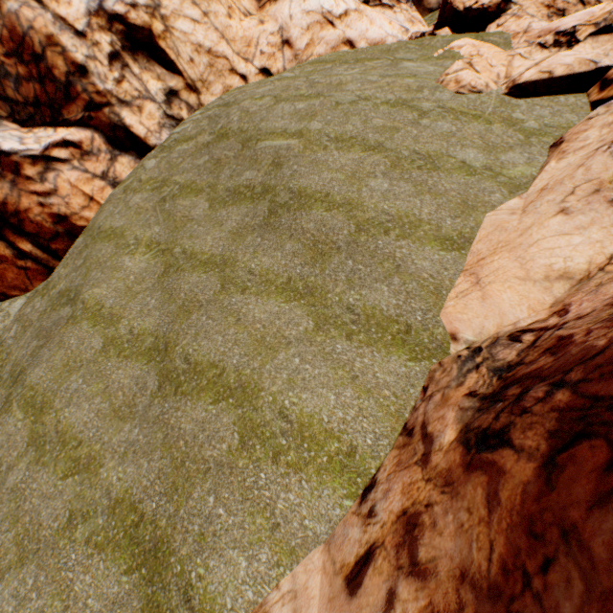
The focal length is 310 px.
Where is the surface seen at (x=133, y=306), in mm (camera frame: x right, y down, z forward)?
(-5782, -16, 10250)

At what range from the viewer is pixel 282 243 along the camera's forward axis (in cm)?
929

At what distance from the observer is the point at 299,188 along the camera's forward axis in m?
10.1

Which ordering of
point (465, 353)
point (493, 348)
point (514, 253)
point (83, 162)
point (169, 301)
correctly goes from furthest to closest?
point (83, 162)
point (169, 301)
point (514, 253)
point (465, 353)
point (493, 348)

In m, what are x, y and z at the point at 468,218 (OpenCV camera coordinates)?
(4.42, -2.38, 8.34)

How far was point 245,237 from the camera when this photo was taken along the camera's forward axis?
10.1 meters

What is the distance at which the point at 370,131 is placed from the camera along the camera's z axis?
1119cm

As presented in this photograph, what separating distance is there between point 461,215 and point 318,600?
874 cm

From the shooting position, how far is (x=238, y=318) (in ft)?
26.3

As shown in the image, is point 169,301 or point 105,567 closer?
point 105,567

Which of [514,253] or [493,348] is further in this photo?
[514,253]

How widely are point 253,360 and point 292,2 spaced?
81.5ft

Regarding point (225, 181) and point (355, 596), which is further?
point (225, 181)

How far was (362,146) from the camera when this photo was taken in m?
10.8

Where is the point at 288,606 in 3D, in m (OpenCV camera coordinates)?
(-0.24, 4.14, 4.22)

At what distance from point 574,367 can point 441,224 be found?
6.00 m

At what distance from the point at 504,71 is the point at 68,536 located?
20.2 m

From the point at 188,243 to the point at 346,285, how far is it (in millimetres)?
6302

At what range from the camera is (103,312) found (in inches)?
408

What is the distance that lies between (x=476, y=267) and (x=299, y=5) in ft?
76.3

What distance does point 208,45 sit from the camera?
58.9 feet

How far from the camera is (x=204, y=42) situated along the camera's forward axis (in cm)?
1780

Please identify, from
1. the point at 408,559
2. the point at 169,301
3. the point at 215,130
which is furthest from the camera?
the point at 215,130
